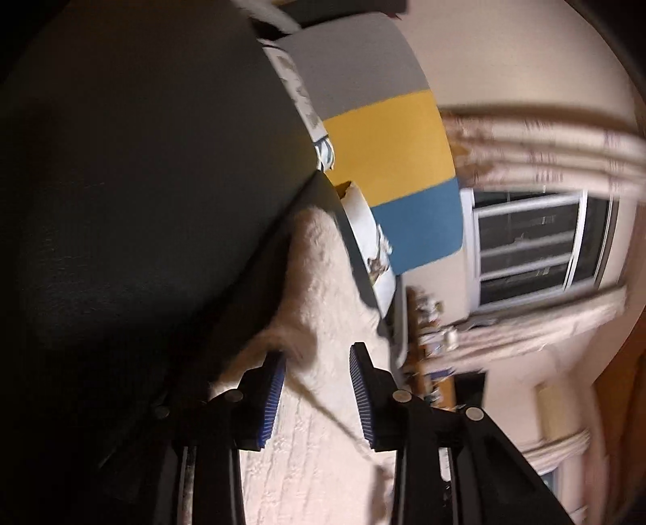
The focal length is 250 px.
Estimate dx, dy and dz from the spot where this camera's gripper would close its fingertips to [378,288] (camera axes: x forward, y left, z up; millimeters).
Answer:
(772, -222, 10)

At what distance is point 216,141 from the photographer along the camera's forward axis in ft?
0.458

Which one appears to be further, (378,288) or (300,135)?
(378,288)

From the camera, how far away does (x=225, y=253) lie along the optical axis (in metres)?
0.139

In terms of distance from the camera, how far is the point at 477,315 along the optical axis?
1645 mm

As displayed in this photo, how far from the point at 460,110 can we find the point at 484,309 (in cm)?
146.5

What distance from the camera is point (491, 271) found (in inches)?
56.02

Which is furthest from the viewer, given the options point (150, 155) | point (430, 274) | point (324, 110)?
point (430, 274)

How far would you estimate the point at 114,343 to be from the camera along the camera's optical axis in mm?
68

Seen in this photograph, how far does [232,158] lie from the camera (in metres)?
0.156

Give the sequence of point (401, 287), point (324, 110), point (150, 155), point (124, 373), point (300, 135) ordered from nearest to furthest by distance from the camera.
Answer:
point (124, 373) < point (150, 155) < point (300, 135) < point (324, 110) < point (401, 287)

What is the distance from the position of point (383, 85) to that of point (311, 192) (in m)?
0.711

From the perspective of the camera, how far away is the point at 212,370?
0.341 ft

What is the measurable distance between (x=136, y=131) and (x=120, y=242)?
0.194ft

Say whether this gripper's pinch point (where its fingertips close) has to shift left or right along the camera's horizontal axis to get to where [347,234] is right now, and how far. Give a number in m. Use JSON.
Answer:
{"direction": "right", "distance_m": 0.047}

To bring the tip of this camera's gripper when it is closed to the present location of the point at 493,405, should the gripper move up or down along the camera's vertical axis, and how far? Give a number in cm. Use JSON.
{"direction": "down", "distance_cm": 140.4}

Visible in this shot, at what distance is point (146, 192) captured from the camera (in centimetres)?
8.9

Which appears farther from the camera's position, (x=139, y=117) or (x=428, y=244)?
(x=428, y=244)

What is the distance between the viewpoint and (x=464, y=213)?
1.208 meters

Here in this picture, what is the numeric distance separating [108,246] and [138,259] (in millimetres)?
16

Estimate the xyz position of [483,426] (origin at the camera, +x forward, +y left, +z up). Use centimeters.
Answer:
(5.7, -5.3, -4.6)

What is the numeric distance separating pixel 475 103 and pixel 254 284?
1268 mm

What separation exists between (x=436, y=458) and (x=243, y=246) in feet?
0.500

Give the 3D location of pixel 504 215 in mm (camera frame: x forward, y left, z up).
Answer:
(1177, -1152, 410)

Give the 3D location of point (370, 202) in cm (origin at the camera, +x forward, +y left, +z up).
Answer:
(92.0, -20.4, 31.2)

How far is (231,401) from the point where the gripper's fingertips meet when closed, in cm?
6.3

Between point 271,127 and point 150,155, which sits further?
point 271,127
